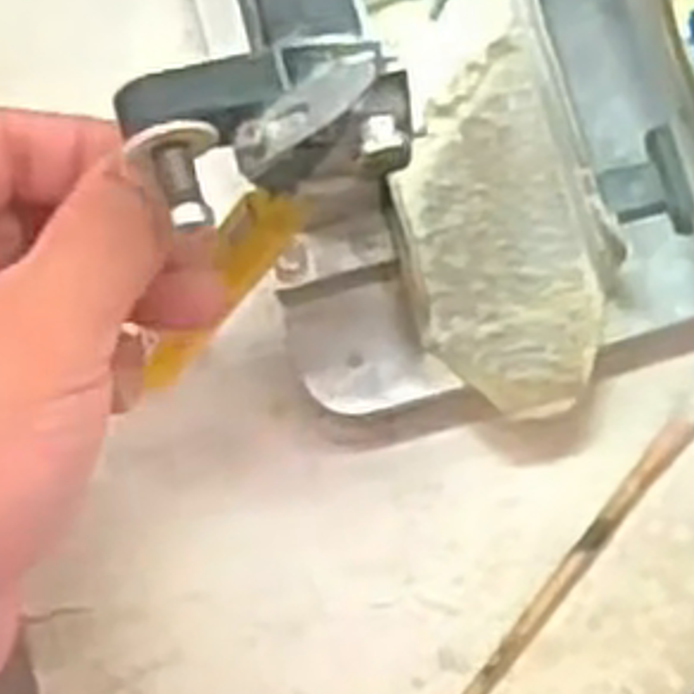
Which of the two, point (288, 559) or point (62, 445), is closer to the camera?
point (62, 445)

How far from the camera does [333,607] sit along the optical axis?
0.453 metres

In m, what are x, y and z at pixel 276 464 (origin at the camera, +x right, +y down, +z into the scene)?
(-0.019, 0.032, 0.459)

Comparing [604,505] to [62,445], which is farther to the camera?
[604,505]

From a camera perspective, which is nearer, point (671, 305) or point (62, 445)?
point (62, 445)

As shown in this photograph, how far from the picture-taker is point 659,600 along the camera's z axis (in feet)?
1.473

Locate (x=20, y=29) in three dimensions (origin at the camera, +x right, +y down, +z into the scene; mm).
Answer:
(-93, -90, 493)

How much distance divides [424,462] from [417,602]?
3.8cm

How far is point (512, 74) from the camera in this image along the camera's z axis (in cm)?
46.2

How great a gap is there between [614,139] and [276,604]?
156 millimetres

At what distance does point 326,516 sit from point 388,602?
28 millimetres

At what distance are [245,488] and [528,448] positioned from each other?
78 millimetres

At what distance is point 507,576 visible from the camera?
0.450 metres

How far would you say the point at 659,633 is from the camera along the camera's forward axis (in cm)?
44.7

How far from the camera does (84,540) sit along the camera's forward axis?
1.502ft

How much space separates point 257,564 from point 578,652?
0.294ft

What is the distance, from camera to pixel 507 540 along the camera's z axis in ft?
1.479

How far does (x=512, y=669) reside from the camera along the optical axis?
0.447 m

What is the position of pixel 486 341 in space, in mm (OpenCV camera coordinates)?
(37, -2, 442)

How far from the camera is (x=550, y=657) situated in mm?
448

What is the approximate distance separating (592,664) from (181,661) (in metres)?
0.110
